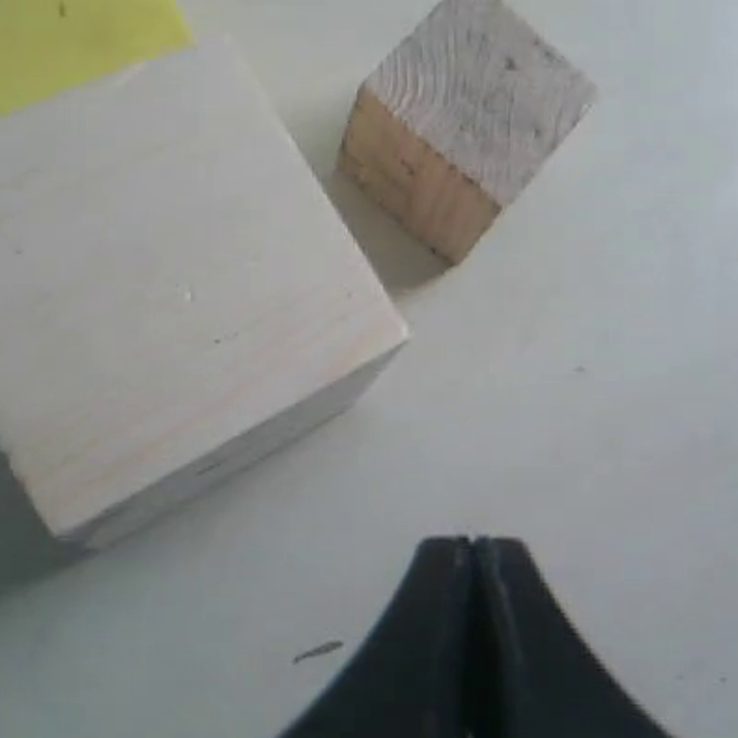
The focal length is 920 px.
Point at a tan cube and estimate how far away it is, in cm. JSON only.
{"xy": [464, 113], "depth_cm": 24.3}
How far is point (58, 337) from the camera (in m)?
0.176
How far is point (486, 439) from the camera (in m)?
0.279
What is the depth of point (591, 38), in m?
0.319
